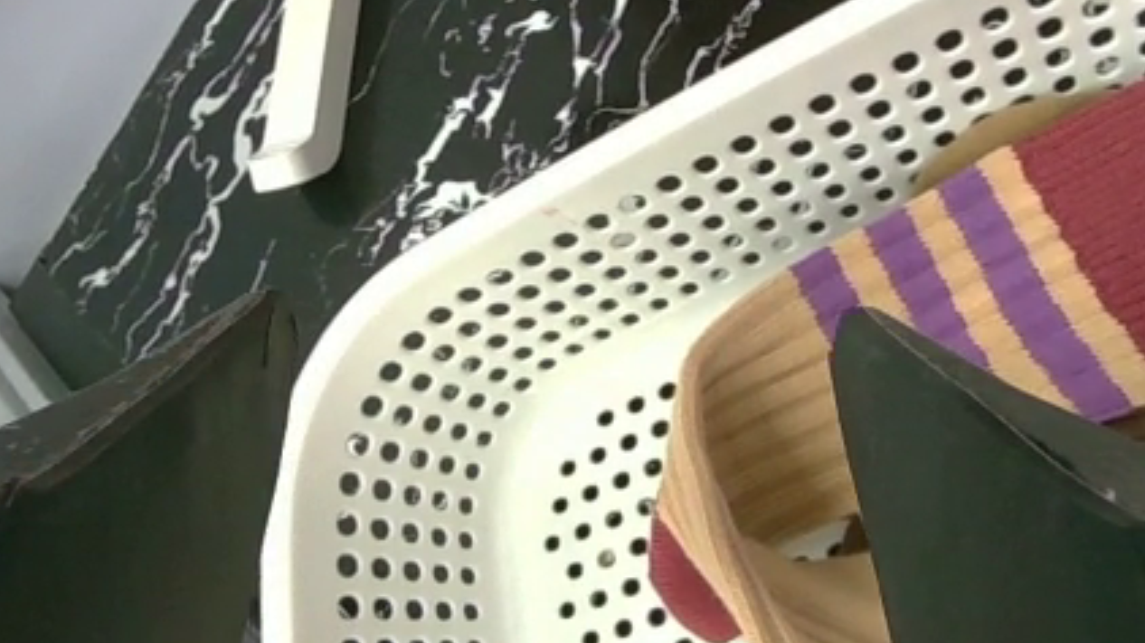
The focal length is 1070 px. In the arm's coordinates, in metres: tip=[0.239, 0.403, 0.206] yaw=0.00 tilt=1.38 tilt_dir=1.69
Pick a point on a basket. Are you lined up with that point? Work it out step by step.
Basket: at (500, 321)
Spot straight below the gripper: (927, 527)
Gap right in the picture ~ -0.106 m
Gap up in the picture ~ 0.064 m
Picture right, in the arm's axes = (cos(yaw), sin(yaw)) = (cos(0.00), sin(0.00)) = (1.000, 0.000)
Picture up, in the arm's axes = (-sin(yaw), cos(yaw)) = (0.000, 1.000)
Move = gap right * picture right + gap up * picture up = -0.106 * (1.000, 0.000) + 0.064 * (0.000, 1.000) = (-0.106, 0.064) m
Goal = tip + move = (0.239, 0.403) + (-0.106, 0.064) = (0.133, 0.467) m
Distance to move = sqrt((-0.106)**2 + 0.064**2) = 0.124 m
Lined up (within 0.02 m)? 0.124 >= 0.02, so no
